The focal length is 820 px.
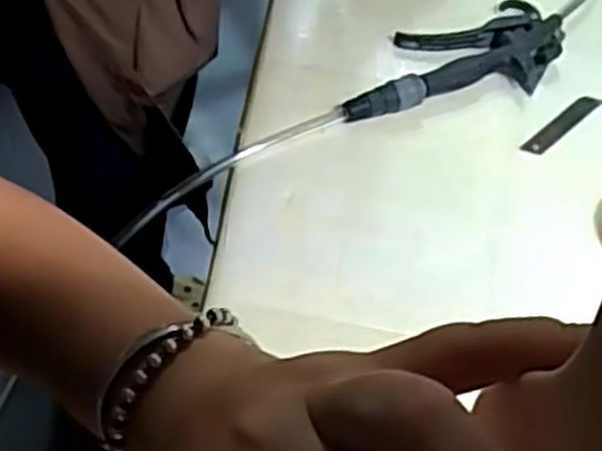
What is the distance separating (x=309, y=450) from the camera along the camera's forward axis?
16.2cm

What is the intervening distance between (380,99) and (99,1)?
0.862ft

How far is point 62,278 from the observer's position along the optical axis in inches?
11.31

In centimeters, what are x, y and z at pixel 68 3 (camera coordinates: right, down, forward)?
(-21.2, -20.1, 75.3)

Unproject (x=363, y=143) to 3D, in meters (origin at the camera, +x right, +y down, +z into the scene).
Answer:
(0.052, -0.070, 0.735)

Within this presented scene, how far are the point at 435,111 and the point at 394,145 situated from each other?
0.05m

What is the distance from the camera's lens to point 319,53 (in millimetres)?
780

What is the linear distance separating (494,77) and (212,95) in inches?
41.69

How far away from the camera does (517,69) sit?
0.77 m

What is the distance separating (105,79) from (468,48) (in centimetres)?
35.4

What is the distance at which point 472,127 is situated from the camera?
0.76 meters

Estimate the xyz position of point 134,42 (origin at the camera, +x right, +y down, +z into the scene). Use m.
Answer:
(-0.159, -0.172, 0.788)

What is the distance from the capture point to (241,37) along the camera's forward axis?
1.72 meters

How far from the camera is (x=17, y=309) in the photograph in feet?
0.93

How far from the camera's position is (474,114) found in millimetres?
758

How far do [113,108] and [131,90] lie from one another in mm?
45

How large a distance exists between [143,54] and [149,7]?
4.3 cm

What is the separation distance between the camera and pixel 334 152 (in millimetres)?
727
